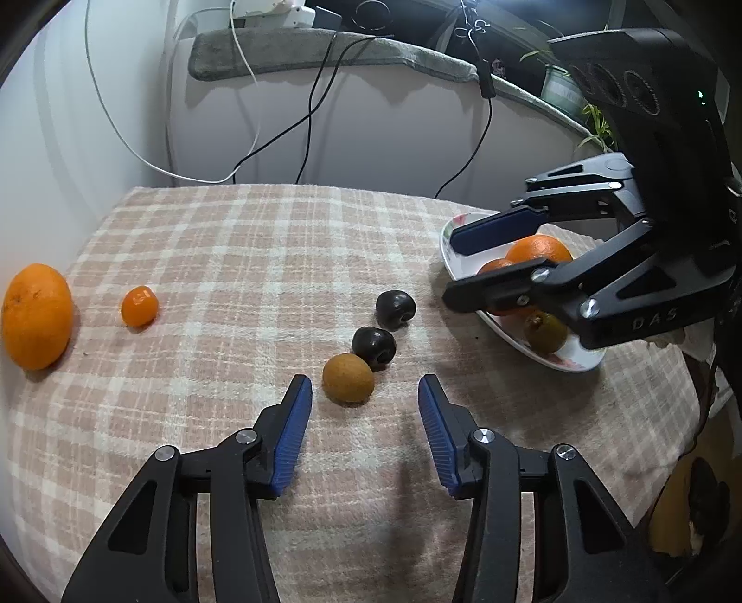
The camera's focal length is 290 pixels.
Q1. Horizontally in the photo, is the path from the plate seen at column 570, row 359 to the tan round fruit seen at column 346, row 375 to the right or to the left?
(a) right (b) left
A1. (b) left

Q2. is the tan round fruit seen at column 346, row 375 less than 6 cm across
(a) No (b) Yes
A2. (b) Yes

